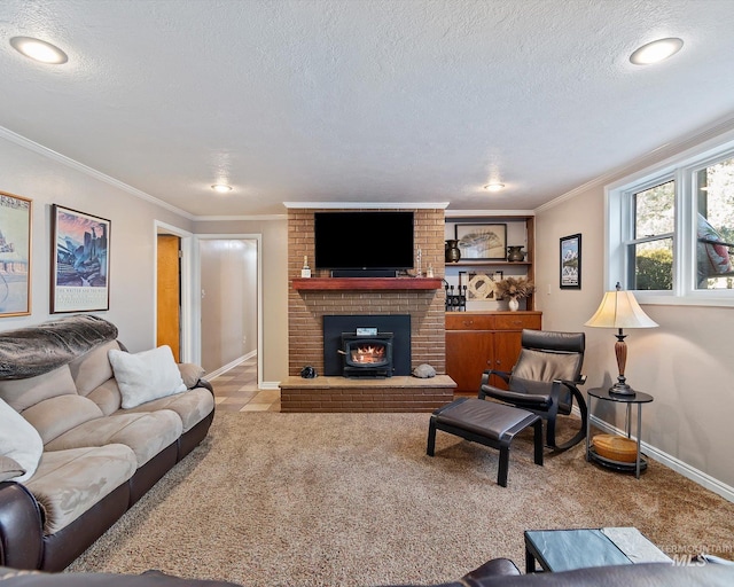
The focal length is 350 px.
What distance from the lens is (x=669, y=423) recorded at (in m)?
2.61

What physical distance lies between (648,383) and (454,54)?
2.88 m

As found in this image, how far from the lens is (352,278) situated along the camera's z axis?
13.8 ft

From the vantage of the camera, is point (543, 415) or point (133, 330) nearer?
point (543, 415)

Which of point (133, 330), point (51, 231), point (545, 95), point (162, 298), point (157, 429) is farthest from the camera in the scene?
point (162, 298)

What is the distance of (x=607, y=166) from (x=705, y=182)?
28.2 inches

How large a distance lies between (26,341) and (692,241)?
461 centimetres

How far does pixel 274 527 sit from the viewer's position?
1.94 metres

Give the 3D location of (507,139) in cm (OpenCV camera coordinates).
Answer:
(99, -108, 243)

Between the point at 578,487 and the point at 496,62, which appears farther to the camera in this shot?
the point at 578,487

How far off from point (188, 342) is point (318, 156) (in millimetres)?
3428

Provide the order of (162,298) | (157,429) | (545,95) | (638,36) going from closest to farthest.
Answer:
(638,36), (545,95), (157,429), (162,298)

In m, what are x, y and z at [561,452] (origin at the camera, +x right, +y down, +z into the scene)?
(1.60, 1.31, 2.85)

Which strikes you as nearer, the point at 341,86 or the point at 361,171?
the point at 341,86

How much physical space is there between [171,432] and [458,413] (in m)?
2.10

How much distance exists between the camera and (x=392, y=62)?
1.60 m

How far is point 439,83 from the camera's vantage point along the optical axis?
176cm

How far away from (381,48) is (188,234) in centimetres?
413

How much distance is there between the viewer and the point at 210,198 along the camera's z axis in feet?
13.1

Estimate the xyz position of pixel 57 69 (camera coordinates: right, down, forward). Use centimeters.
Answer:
(-145, -105, 163)

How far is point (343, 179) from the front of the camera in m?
3.36

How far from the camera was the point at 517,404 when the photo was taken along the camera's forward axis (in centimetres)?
305

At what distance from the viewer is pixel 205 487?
7.69 feet
